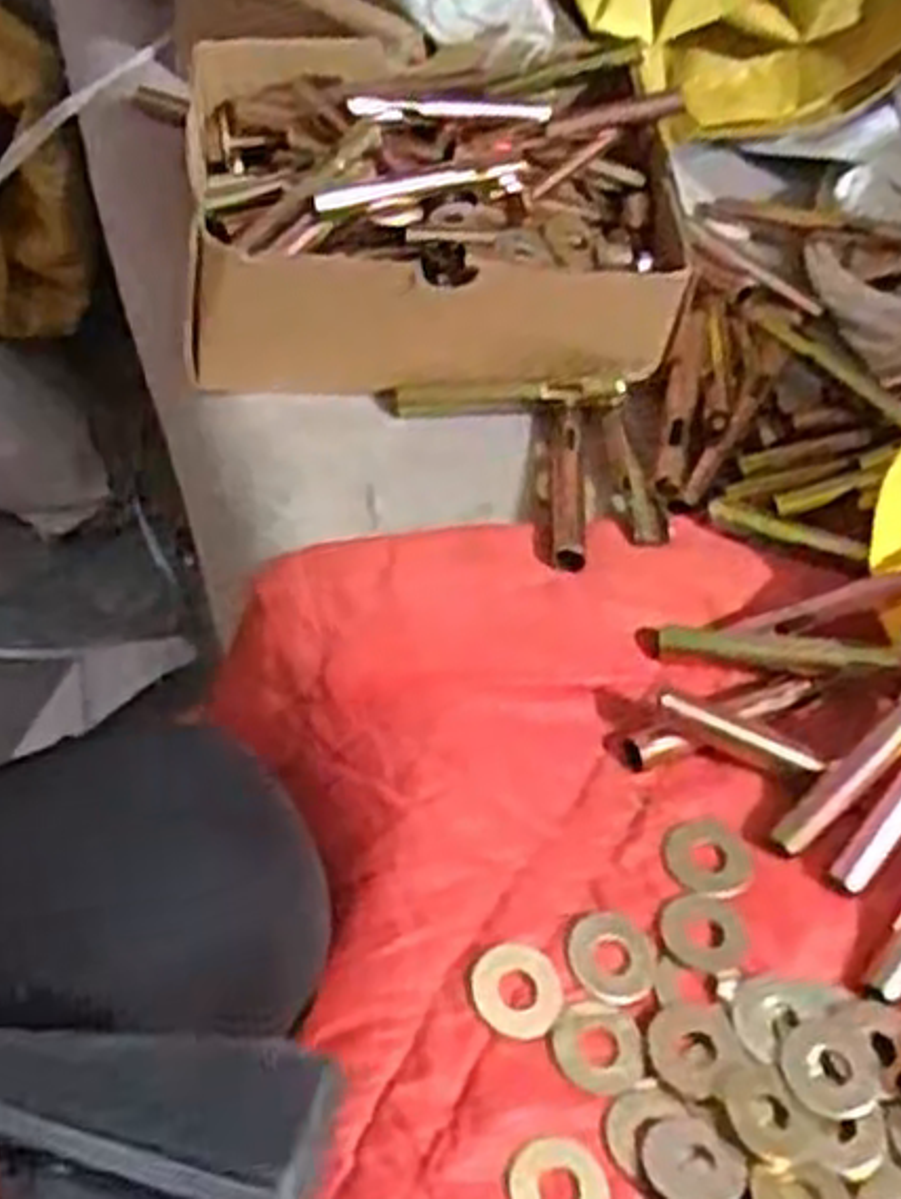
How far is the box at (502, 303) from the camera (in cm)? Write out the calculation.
Edge pixels: (189, 272), (686, 272)
Real size ≈ 20.3 cm
Size in the image = 686 − 189 = 497 px
Focal length ≈ 1470 px
Depth = focal length × real size / size in the image = 1470 × 20.3 / 497 = 60.0 cm
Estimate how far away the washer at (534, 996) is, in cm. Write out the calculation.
Edge pixels: (516, 942), (516, 1041)
Real size ≈ 2.6 cm
Size in the image = 1041 − 942 = 99 px
Depth = focal length × real size / size in the image = 1470 × 2.6 / 99 = 38.6 cm
